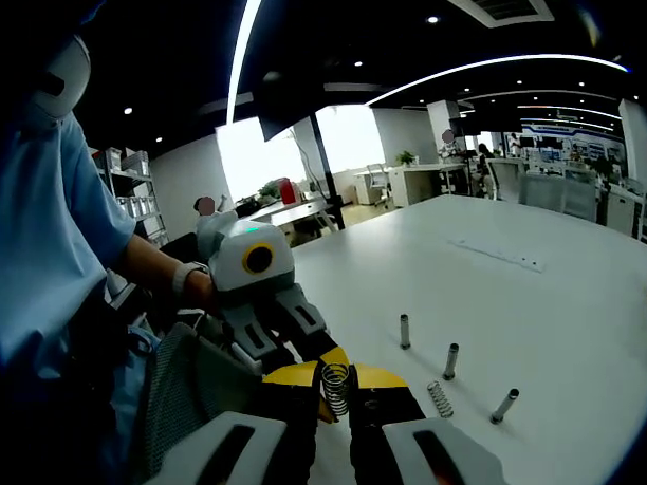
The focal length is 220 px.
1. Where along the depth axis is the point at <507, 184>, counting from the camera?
~135.3 centimeters
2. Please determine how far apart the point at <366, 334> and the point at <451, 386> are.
~16.8 centimeters
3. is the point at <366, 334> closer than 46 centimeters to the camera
Yep
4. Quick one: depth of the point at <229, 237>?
~16.9 centimeters
